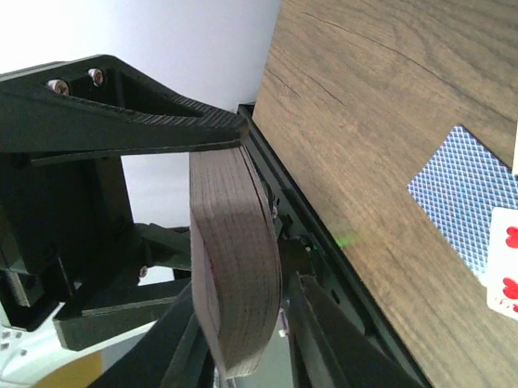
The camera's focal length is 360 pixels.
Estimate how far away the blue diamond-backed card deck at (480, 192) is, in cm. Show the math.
Physical span ≈ 6.1 cm
Edges: (443, 234), (505, 166)
Span in the image = √((505 − 443)² + (234 − 166)²) = 92 px
Distance = focal length × physical span / span in the image = 360 × 6.1 / 92 = 23.9 cm
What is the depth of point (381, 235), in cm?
30.7
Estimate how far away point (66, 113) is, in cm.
10.6
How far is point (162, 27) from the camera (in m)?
0.50
